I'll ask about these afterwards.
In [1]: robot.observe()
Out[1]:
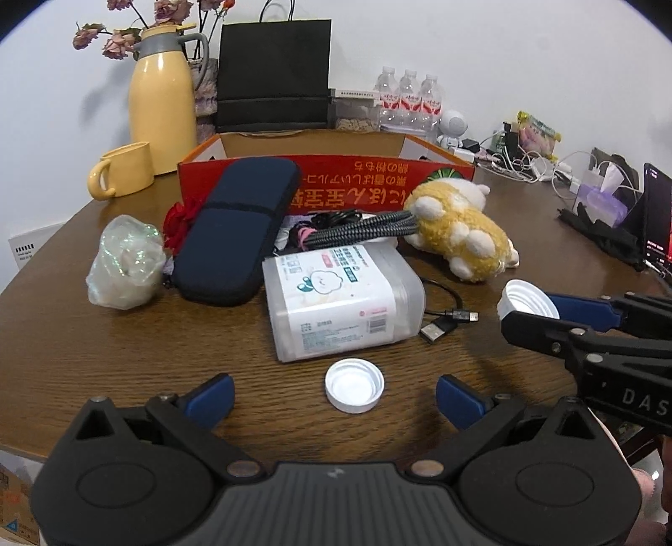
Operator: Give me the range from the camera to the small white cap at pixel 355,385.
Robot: Looks like 155 millimetres.
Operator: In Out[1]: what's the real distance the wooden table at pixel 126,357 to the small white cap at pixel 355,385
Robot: It's about 145 millimetres.
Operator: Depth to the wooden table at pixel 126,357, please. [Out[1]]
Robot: It's roughly 165 millimetres from the lens.
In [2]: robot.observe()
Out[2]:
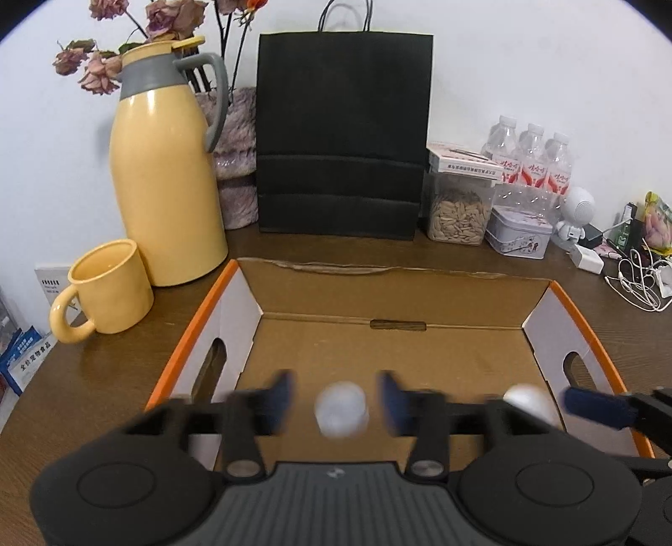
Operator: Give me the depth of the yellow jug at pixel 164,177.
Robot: About 292 millimetres from the camera.
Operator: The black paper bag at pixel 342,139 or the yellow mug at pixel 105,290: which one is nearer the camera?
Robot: That's the yellow mug.
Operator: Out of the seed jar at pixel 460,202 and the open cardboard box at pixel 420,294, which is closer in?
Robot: The open cardboard box, by the look of it.
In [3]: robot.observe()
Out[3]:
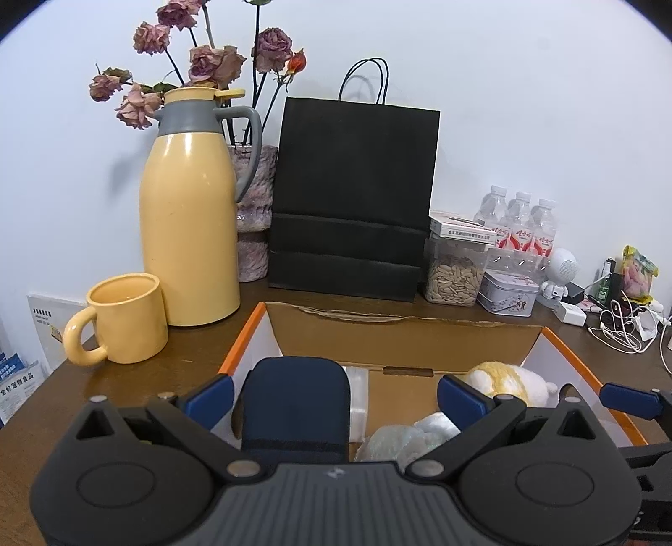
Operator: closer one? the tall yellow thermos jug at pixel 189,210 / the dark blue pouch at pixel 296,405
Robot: Closer: the dark blue pouch
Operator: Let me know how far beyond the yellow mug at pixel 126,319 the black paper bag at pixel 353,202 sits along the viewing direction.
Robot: Looks like 199 millimetres.
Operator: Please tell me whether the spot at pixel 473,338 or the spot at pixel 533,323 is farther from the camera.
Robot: The spot at pixel 533,323 is further.
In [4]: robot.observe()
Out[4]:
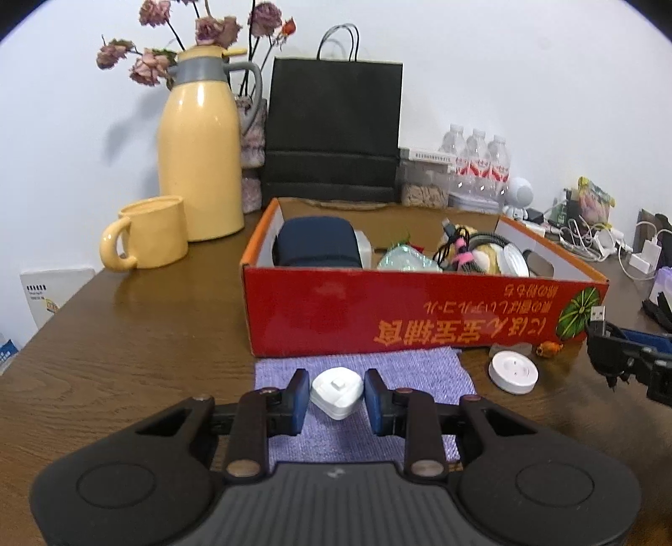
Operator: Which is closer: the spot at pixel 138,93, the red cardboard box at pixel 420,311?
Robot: The red cardboard box at pixel 420,311, it seems.
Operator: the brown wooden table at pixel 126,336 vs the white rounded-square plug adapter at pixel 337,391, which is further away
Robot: Looks like the brown wooden table.
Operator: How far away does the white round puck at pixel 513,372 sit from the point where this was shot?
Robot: About 200 millimetres from the camera.
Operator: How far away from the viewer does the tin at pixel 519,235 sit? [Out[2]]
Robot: Roughly 434 millimetres.
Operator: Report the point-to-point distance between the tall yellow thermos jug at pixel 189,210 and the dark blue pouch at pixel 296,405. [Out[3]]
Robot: That's roughly 265 millimetres.
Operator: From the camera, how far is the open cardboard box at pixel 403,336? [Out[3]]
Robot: Approximately 319 millimetres.
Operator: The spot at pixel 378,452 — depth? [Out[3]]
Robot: Roughly 169 millimetres.
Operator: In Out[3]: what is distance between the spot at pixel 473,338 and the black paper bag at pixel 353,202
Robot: Roughly 280 millimetres in a straight line.
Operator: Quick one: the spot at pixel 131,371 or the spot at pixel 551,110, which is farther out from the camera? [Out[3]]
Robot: That would be the spot at pixel 551,110.
